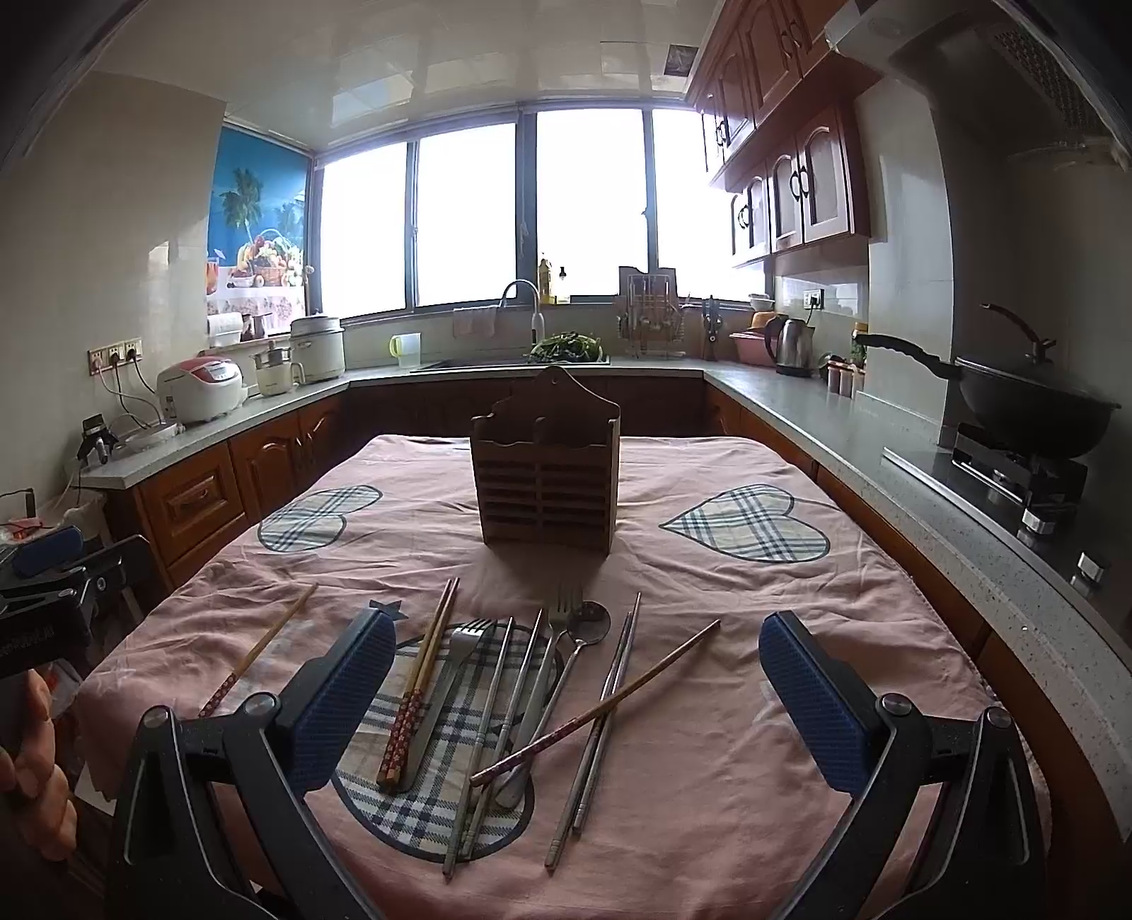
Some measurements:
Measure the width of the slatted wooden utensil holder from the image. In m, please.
Probably around 0.150 meters.
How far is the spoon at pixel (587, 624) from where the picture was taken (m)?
Maybe 0.324 meters.
